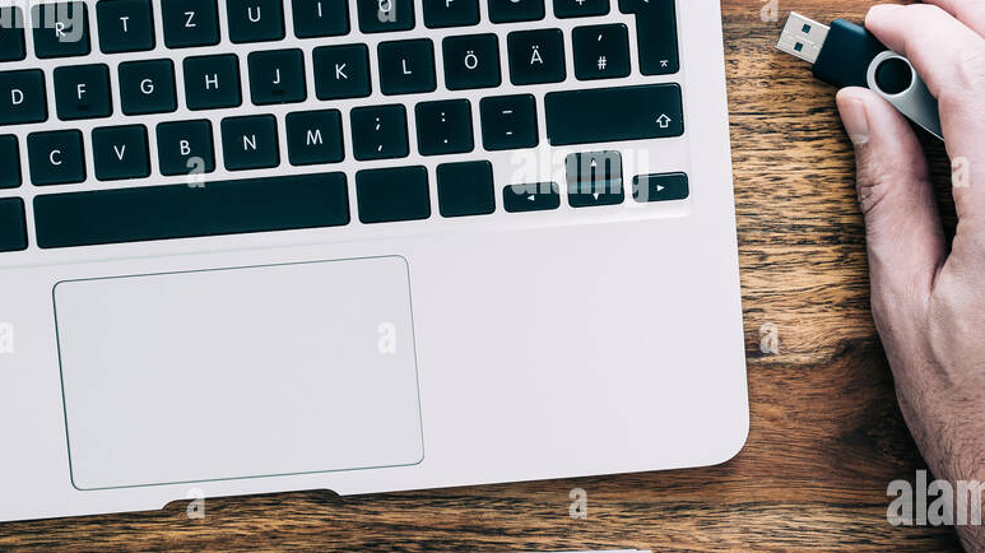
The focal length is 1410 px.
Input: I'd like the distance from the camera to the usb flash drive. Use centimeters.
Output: Roughly 44.3 cm
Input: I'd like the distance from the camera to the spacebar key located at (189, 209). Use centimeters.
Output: Roughly 41.7 cm
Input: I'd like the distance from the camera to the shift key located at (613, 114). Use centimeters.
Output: Roughly 41.5 cm
